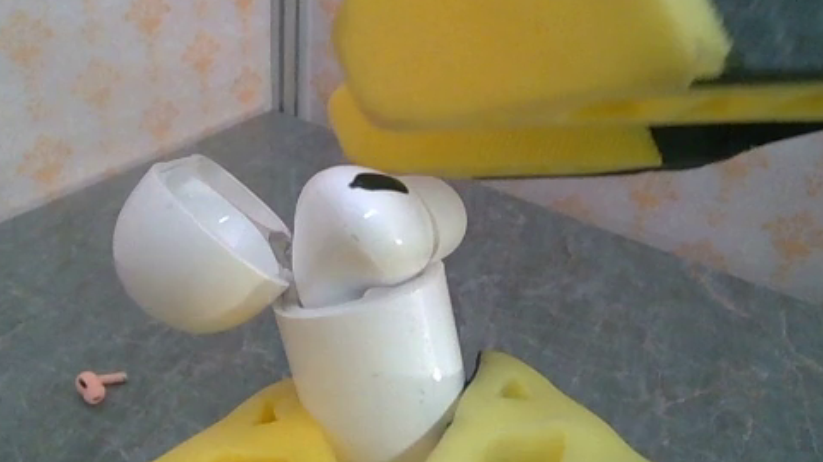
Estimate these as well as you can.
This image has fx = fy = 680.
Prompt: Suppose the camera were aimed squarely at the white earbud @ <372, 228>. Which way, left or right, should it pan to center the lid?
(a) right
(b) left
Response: b

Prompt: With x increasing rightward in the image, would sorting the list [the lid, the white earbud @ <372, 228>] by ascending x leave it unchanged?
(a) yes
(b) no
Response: a

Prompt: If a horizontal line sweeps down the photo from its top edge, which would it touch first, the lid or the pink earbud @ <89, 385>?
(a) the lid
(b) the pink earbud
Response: a

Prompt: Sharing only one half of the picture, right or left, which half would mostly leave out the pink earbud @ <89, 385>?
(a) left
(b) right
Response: b

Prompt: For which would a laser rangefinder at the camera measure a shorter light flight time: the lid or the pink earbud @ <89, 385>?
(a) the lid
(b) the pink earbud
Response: a

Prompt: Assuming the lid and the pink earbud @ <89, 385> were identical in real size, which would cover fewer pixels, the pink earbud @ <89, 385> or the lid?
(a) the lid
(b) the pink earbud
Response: b

